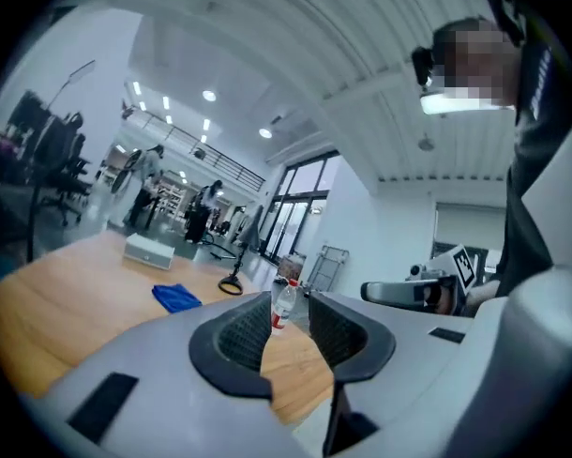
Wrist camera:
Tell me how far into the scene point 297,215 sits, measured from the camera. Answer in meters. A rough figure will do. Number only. 4.6
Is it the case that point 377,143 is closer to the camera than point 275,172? yes
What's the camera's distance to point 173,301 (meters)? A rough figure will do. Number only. 0.4
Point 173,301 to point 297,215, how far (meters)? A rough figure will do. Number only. 4.4
